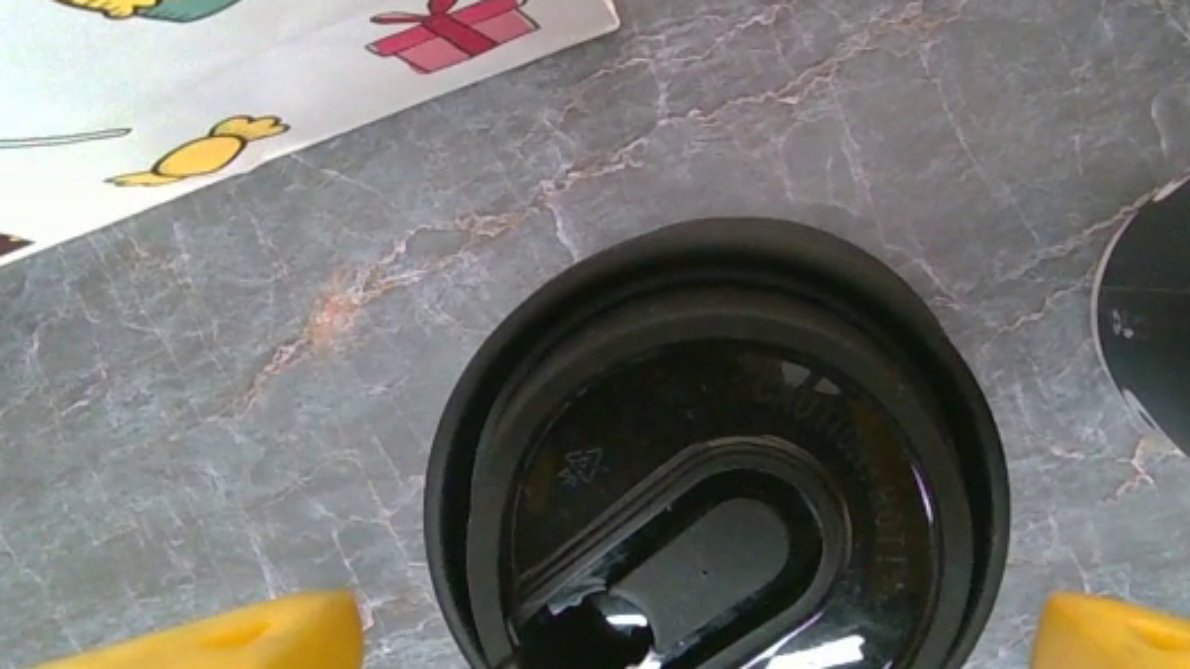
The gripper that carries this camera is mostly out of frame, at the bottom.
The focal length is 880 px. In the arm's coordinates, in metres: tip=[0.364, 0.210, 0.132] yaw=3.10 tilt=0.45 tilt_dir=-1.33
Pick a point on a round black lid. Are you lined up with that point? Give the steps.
Round black lid: pixel (720, 476)
Spot straight below the gripper: (728, 554)
Error right in the picture ~ 0.000 m
Error up in the picture ~ 0.011 m
Picture right, in the arm's axes = (cos(yaw), sin(yaw)) = (cos(3.10), sin(3.10)) = (-0.999, 0.042)
Picture up, in the arm's axes = (-sin(yaw), cos(yaw)) = (-0.042, -0.999)
Move = error right * picture right + error up * picture up = 0.000 * (-0.999, 0.042) + 0.011 * (-0.042, -0.999) = (0.000, -0.011) m
Target = tip + move = (0.364, 0.210) + (0.000, -0.011) = (0.364, 0.199) m
Distance to move = sqrt(0.000**2 + (-0.011)**2) = 0.011 m
Lined up (within 0.02 m)? 0.011 < 0.02, so yes
